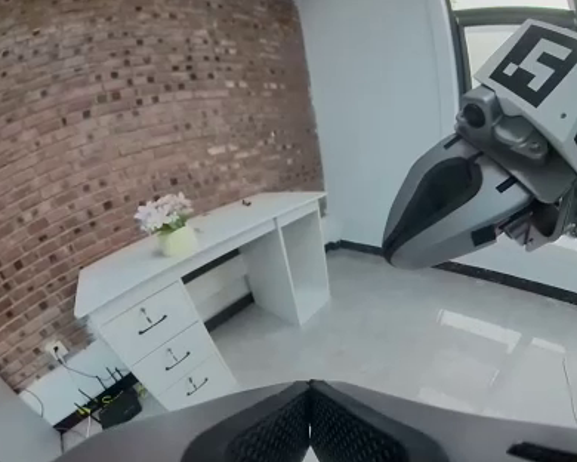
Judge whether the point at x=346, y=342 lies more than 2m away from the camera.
No
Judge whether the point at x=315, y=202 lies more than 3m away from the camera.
No
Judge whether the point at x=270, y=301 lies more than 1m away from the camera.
Yes
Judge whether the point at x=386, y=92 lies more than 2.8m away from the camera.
No
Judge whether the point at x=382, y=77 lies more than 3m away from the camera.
No
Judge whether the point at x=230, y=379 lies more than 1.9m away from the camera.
No
